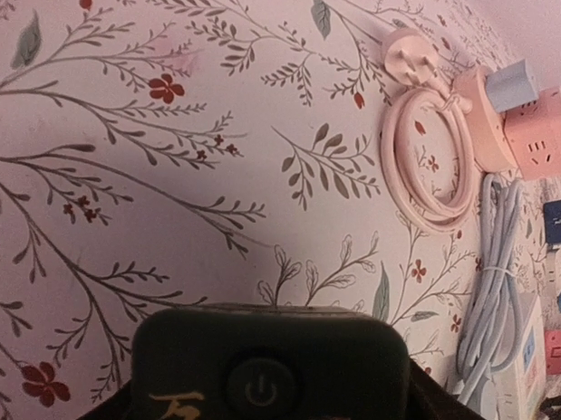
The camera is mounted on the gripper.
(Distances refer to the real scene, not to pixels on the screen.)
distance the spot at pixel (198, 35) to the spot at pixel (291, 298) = 5.0 in
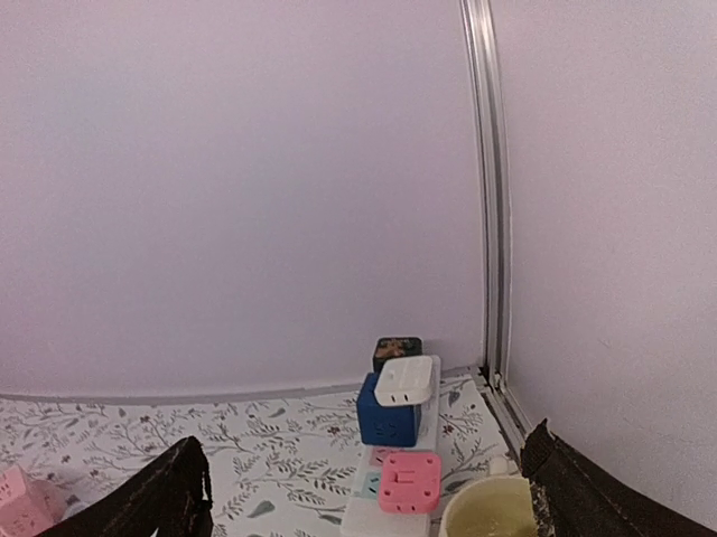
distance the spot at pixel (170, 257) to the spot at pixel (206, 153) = 6.0 in
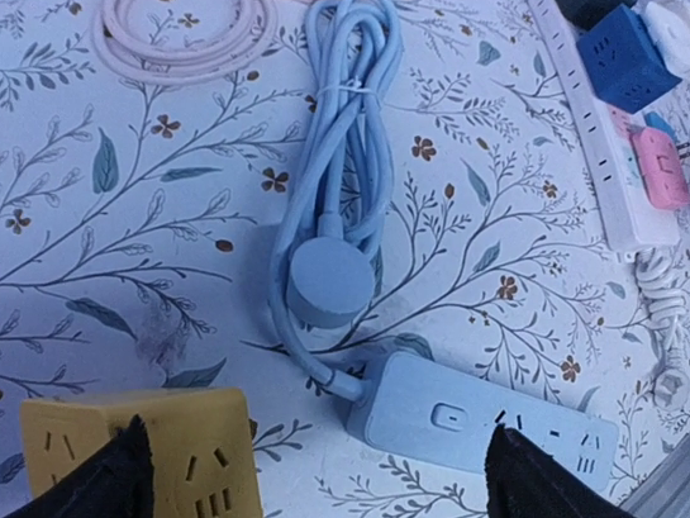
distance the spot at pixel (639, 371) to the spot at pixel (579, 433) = 4.7 in
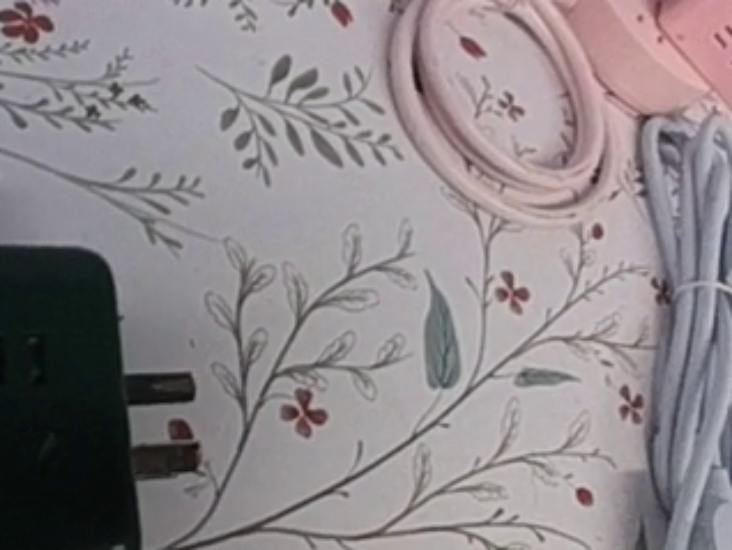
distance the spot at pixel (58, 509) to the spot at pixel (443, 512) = 5.0 in
